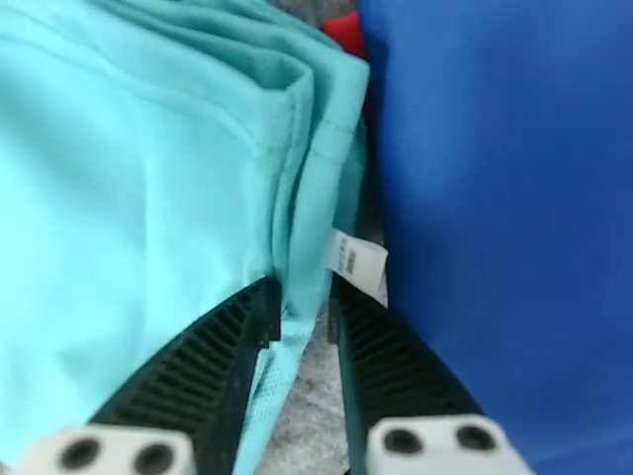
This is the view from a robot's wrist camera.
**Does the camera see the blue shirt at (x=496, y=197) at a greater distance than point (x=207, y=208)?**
No.

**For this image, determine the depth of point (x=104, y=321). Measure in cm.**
14.2

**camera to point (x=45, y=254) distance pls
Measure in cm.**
13.4

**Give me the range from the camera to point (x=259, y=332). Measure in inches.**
4.6

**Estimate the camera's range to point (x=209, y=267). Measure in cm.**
13.1

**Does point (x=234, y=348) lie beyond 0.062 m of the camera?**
Yes.

